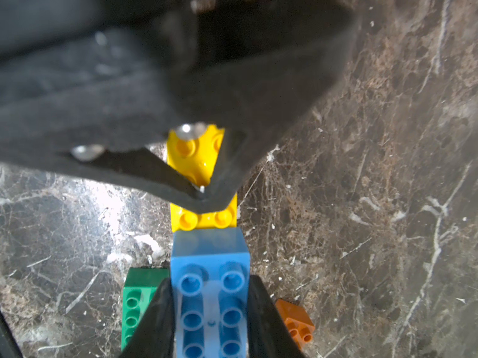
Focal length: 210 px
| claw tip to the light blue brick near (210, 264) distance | 16 millimetres |
